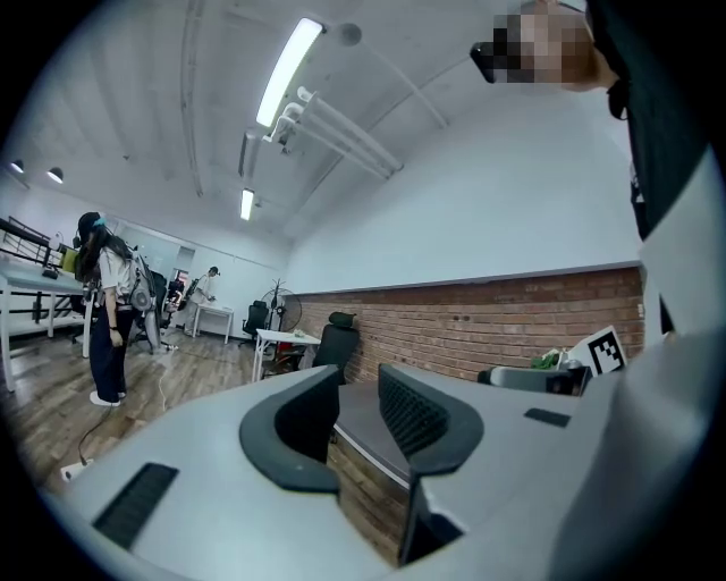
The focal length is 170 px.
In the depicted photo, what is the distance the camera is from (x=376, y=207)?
187.0 centimetres

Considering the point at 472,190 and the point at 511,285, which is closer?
the point at 511,285

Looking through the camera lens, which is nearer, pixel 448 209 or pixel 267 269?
pixel 448 209

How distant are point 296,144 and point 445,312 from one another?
248.8cm

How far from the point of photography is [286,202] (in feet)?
10.436

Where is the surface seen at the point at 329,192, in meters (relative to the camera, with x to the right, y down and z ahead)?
(-0.527, -1.602, 2.683)

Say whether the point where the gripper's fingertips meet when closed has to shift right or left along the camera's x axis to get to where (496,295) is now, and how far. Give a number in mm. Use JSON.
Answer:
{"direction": "right", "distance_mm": 805}

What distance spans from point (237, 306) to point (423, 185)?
15.073ft

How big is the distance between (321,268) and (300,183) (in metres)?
1.596

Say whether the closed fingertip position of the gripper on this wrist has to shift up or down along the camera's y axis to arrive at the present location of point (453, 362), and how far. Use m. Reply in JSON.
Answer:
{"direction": "down", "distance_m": 0.436}

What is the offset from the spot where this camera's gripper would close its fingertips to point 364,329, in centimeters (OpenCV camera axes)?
(3.4, 39.2, 161.0)

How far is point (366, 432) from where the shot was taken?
1.442 feet

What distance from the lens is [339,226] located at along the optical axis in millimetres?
2507

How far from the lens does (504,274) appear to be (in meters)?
0.752

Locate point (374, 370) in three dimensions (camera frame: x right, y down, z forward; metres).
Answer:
(0.130, 0.767, 1.460)

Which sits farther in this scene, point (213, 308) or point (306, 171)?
point (213, 308)

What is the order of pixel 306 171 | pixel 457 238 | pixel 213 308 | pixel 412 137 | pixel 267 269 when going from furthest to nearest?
pixel 267 269
pixel 213 308
pixel 306 171
pixel 412 137
pixel 457 238

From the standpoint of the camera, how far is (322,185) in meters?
2.549

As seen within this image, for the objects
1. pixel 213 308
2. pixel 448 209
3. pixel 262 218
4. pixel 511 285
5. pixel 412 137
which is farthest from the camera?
pixel 262 218

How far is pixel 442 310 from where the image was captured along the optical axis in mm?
1128

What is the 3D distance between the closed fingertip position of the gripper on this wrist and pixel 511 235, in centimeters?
109.9

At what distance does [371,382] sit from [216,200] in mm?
5293

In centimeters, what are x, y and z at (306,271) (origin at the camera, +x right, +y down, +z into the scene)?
(-101.5, -27.4, 315.0)

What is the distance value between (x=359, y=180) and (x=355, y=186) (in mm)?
134

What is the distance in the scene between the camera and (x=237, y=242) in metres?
3.807

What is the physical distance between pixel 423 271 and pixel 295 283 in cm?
303.4

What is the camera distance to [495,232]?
82.8 centimetres
